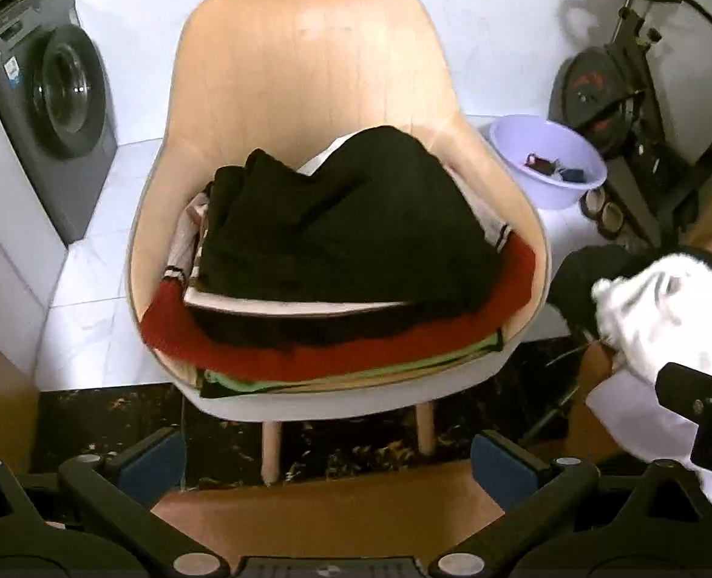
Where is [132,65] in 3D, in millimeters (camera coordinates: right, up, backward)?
(-868, 911, -1471)

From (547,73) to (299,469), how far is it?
190.6 centimetres

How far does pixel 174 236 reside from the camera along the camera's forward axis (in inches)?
20.43

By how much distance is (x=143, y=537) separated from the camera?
2.35 inches

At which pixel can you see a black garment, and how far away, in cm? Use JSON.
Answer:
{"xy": [355, 222], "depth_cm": 53.9}

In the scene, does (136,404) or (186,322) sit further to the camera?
(136,404)

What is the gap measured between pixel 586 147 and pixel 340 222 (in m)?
1.41

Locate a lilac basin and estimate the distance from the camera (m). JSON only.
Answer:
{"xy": [546, 161], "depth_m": 1.627}

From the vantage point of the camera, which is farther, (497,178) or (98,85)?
(98,85)

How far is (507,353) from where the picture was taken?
0.59 metres

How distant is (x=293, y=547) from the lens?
755 mm

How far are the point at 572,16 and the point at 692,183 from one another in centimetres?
96.0

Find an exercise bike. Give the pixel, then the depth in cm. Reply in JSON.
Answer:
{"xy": [622, 94], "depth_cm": 130.4}

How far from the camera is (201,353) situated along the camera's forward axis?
459 mm

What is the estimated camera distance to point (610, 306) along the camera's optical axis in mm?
512

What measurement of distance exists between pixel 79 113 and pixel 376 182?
1.33 metres

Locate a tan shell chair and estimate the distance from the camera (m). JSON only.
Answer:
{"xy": [314, 64], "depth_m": 0.629}

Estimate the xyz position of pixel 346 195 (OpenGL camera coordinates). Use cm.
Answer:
(-1.2, 12.1, -57.5)

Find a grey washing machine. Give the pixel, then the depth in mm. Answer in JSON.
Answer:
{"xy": [47, 119], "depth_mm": 1044}

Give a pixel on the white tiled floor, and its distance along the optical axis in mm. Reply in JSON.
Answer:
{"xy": [107, 216], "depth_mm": 1379}

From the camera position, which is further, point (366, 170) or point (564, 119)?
point (564, 119)

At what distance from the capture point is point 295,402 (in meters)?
0.55

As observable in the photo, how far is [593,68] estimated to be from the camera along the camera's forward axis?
148.2cm
